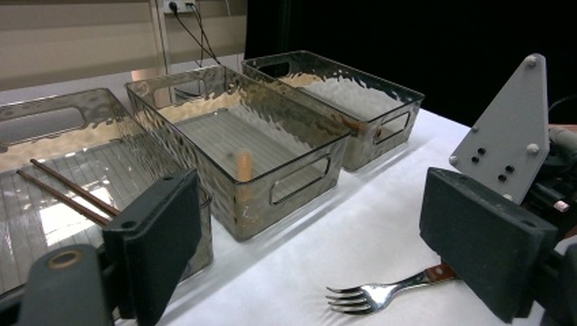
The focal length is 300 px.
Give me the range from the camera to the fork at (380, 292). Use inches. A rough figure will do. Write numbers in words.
ten inches
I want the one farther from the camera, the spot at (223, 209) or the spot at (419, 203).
the spot at (419, 203)
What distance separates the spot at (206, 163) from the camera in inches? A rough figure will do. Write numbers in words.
eleven inches
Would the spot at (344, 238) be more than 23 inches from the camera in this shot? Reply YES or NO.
NO
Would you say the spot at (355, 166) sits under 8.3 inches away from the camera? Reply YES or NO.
NO
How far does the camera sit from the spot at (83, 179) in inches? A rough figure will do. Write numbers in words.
thirteen inches
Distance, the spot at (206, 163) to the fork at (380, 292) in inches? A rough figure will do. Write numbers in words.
eight inches
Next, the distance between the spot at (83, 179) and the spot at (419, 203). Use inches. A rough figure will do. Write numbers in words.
fifteen inches
